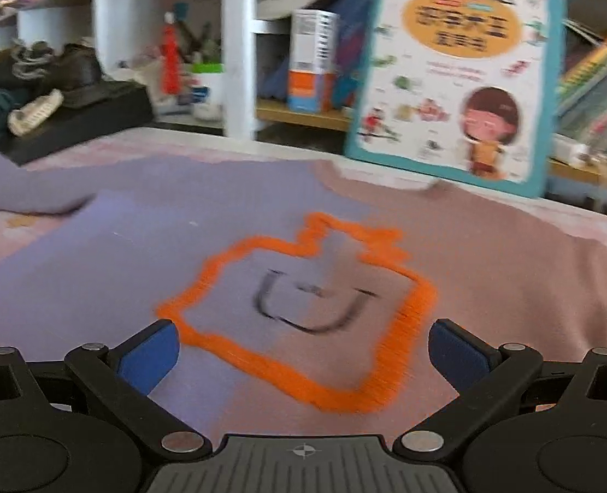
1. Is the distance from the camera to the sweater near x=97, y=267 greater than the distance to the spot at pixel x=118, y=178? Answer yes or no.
No
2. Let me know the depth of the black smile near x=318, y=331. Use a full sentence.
The camera is separated from the black smile near x=318, y=331 by 20.7 centimetres.
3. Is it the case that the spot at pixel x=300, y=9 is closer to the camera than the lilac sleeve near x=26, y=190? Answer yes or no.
No
